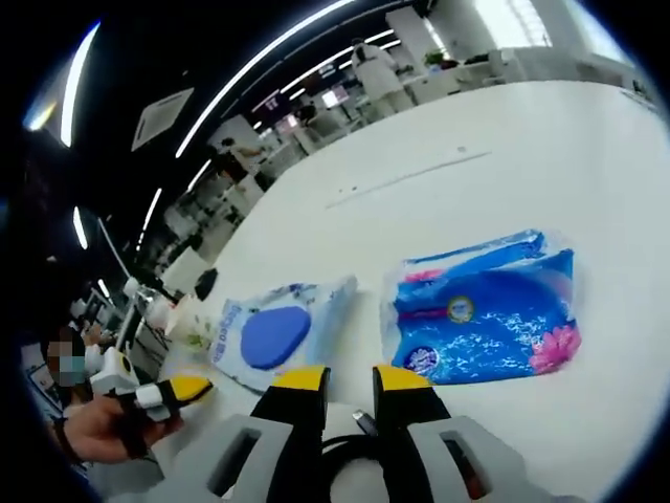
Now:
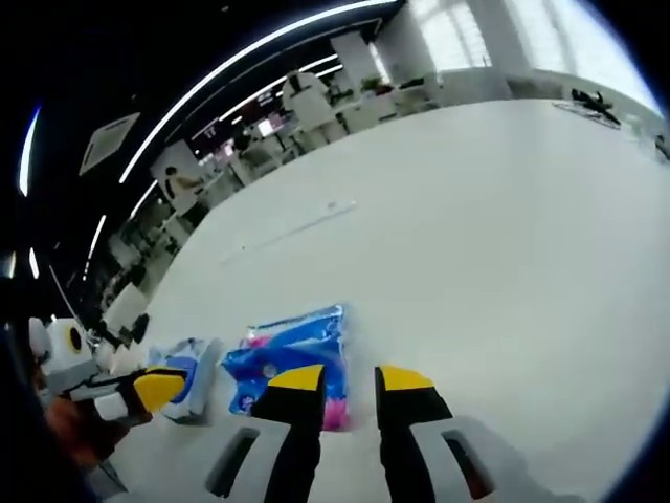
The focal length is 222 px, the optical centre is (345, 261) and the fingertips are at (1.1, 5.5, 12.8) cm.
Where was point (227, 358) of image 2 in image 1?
[401, 293]
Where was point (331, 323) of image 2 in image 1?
[525, 248]
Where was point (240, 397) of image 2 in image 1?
[408, 351]
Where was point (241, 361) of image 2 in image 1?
[427, 294]
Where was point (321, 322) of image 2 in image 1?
[514, 248]
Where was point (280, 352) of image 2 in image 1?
[478, 280]
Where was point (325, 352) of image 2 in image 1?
[545, 272]
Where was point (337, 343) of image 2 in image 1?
[566, 258]
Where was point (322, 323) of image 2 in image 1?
[516, 249]
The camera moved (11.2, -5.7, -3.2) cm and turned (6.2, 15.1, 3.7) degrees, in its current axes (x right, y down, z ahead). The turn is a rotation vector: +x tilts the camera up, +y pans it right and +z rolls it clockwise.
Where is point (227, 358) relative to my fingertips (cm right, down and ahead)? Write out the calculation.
In image 1: (401, 293)
Lens distortion: too large to triangulate
Depth by eye ~ 17.6 cm
Right of the camera ~ -11.3 cm
Down from the camera ~ 9.3 cm
Offset = (right, down, depth) - fingertips = (-11.3, 9.3, 17.6) - (1.1, 5.5, 12.8) = (-12.4, 3.8, 4.8) cm
Between the fingers? no
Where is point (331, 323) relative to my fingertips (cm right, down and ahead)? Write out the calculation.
In image 1: (525, 248)
Lens distortion: too large to triangulate
Depth by eye ~ 18.5 cm
Right of the camera = (x - centre x) * depth / focal length = (331 - 345) * 18.5 / 222 = -1.2 cm
Down from the camera = (y - centre y) * depth / focal length = (323 - 261) * 18.5 / 222 = 5.2 cm
Offset = (right, down, depth) - fingertips = (-1.2, 5.2, 18.5) - (1.1, 5.5, 12.8) = (-2.3, -0.3, 5.7) cm
Between the fingers? no
